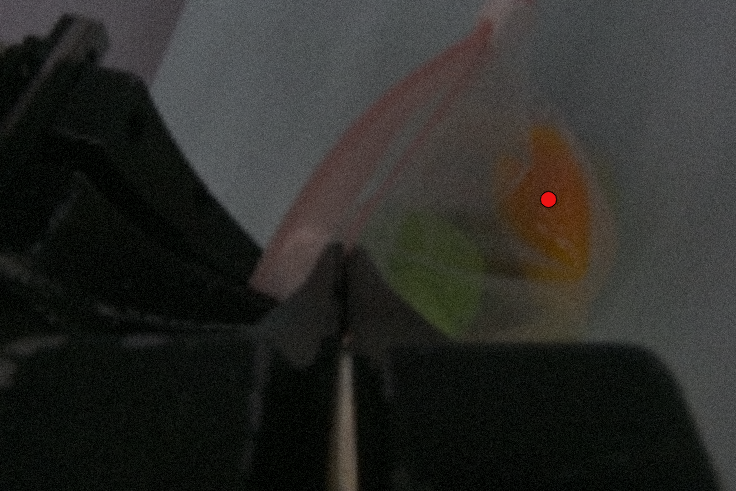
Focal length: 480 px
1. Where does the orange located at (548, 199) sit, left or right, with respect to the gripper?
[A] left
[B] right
[B] right
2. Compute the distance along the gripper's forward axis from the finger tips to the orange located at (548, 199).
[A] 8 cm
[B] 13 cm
[B] 13 cm
